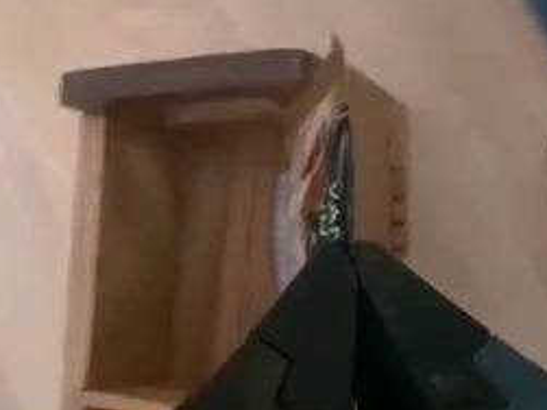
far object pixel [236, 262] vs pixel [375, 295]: pixel [236, 262]
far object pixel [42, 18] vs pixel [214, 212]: pixel [42, 18]
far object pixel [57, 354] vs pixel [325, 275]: pixel [57, 354]
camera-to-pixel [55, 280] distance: 0.26 m
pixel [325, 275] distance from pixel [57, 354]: 0.19 m
